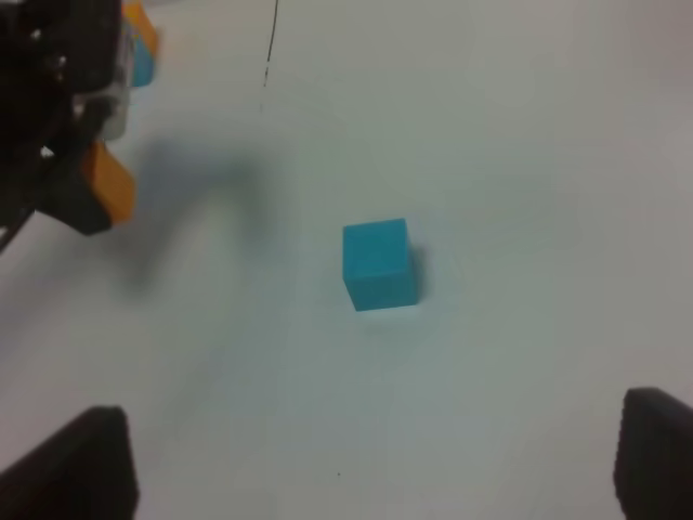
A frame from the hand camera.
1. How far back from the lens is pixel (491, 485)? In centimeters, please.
33.7 centimeters
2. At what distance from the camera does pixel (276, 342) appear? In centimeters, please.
41.3 centimeters
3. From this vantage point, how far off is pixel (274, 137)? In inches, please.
21.3 inches
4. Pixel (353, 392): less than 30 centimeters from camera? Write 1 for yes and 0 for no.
0
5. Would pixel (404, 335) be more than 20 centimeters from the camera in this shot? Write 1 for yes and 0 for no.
1
